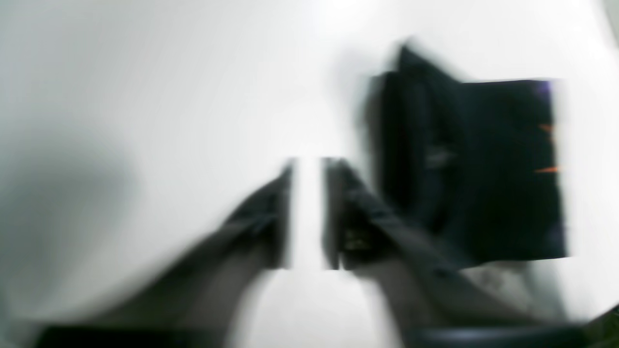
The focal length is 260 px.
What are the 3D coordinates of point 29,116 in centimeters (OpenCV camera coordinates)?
(-19.0, -4.0, 17.1)

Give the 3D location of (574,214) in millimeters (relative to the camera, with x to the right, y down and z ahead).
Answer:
(319, 47, 318)

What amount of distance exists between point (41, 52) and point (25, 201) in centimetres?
10.5

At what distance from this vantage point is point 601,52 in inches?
14.46

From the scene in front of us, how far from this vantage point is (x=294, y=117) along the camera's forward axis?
23.6 centimetres

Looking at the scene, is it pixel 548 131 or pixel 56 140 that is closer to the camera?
pixel 56 140

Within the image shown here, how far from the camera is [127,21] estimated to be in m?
0.203

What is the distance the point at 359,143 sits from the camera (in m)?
0.251

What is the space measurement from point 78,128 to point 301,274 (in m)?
0.193

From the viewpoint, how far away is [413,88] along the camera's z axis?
234 mm

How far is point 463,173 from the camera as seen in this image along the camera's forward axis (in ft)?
0.799

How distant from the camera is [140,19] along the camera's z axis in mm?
207

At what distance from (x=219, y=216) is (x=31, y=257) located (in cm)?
11.3

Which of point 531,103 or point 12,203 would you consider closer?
point 12,203

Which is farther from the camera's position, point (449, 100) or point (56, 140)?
point (449, 100)

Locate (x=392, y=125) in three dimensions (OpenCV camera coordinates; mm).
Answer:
(73, -48, 246)

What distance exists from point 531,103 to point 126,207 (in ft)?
1.156

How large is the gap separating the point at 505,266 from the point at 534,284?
4.3 centimetres

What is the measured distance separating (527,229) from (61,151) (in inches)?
14.87

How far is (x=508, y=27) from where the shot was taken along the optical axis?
324 millimetres

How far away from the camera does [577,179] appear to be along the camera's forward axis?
0.327 metres
